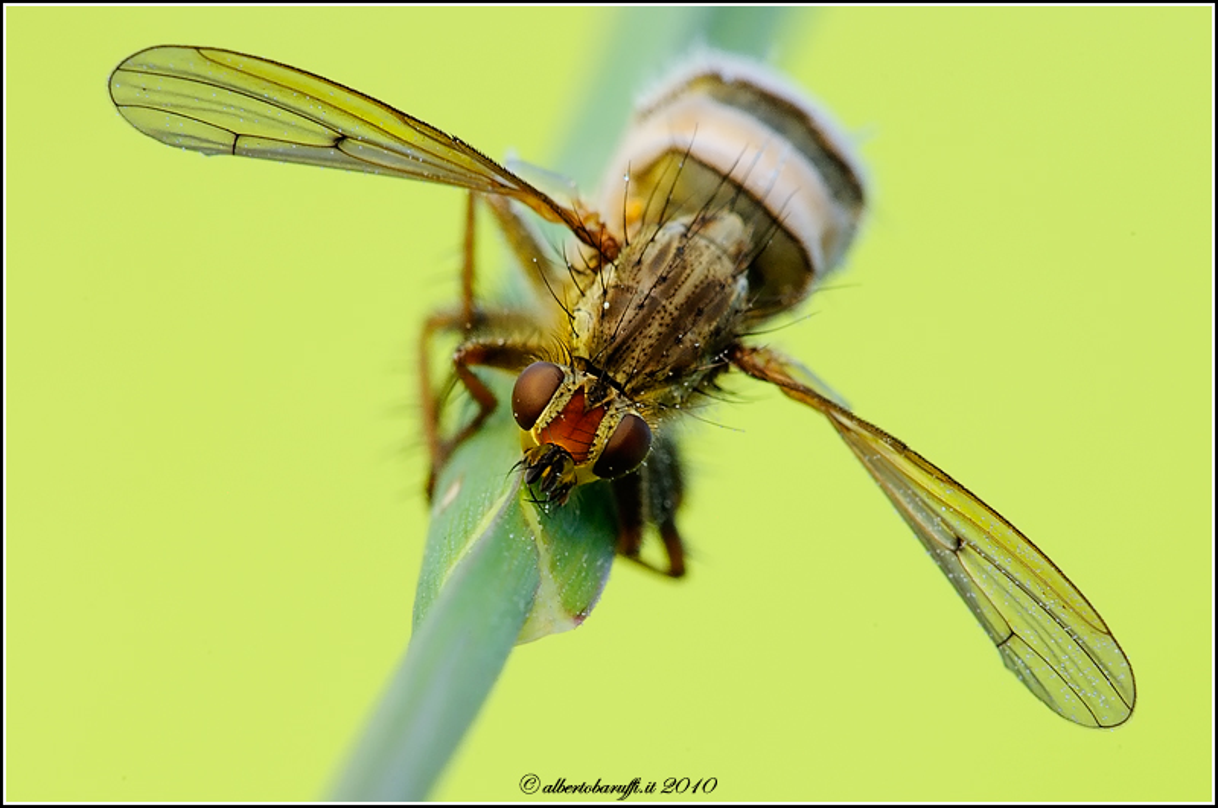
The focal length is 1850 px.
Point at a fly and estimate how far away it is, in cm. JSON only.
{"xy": [650, 312], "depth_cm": 2.6}
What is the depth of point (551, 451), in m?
0.024
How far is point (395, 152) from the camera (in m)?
0.025
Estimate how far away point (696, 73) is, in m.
0.031
